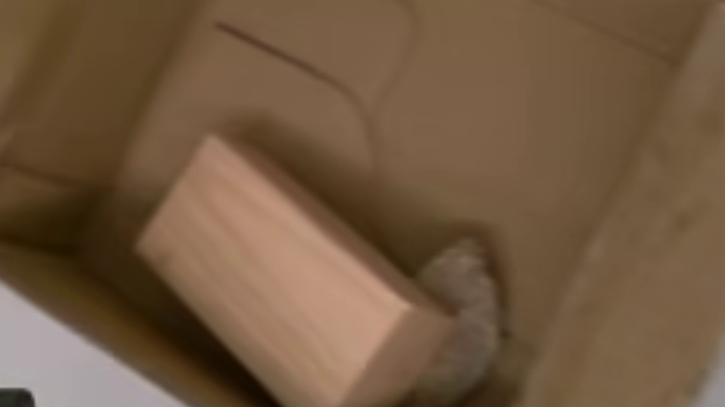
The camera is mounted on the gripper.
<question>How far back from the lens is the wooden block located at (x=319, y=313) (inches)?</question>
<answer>Approx. 18 in.</answer>
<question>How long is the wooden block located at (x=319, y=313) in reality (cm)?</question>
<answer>Approx. 13 cm.</answer>
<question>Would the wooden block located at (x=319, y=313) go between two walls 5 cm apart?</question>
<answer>No.</answer>
